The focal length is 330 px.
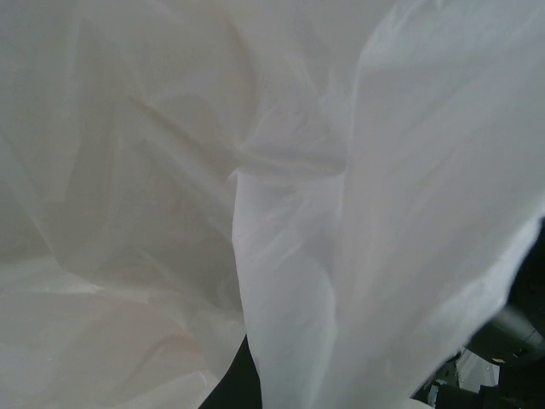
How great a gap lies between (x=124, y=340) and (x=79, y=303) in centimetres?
4.0

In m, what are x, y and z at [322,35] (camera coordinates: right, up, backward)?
(0.030, 0.099, -0.193)

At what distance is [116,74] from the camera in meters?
0.220

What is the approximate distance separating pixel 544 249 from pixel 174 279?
0.222m

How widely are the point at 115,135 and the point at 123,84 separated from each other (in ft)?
0.111

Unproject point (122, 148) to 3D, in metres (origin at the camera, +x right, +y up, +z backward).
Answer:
(-0.102, 0.039, -0.227)

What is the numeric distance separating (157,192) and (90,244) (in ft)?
0.185

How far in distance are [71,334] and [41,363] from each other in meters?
0.021

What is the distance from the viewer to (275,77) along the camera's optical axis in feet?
0.673

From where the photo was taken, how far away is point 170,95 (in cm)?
22.2

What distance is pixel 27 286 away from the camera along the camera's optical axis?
0.205m

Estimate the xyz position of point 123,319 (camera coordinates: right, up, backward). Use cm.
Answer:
(-10.5, -8.0, -23.4)

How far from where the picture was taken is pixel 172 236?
24.5 cm

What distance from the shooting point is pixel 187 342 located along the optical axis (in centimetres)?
25.4

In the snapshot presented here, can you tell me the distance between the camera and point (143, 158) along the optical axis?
0.228 m

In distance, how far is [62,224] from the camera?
0.217 meters

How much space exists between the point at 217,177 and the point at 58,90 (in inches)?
4.61

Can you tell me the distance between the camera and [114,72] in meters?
0.220
